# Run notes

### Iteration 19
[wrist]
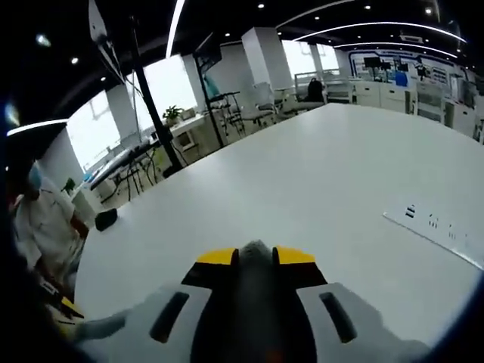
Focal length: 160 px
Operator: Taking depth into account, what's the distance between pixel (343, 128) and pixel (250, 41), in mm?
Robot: 4538 millimetres.
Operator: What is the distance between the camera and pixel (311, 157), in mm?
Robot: 300 millimetres.
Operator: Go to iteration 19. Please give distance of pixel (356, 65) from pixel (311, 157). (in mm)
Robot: 6933 millimetres.

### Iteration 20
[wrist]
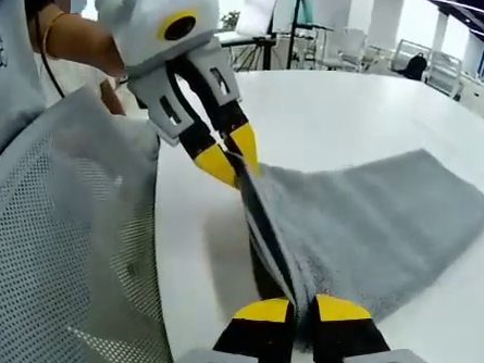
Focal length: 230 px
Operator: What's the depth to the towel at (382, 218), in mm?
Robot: 209 millimetres.
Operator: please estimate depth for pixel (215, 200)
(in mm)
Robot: 268 millimetres.
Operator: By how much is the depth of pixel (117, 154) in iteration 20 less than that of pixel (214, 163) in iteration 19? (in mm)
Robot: 148 millimetres.
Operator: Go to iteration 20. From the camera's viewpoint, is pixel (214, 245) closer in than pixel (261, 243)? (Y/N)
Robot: N.
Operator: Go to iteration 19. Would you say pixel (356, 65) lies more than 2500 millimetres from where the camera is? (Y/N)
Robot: Y.
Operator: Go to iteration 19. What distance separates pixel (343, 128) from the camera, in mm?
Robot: 387 millimetres.
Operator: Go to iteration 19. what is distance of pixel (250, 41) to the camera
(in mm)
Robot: 3214 millimetres.
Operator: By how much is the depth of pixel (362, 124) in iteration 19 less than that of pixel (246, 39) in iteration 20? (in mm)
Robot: 330 millimetres.
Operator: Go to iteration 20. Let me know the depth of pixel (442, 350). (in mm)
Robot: 97 millimetres.
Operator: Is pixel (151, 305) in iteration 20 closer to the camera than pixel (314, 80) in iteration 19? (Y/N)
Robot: Y.
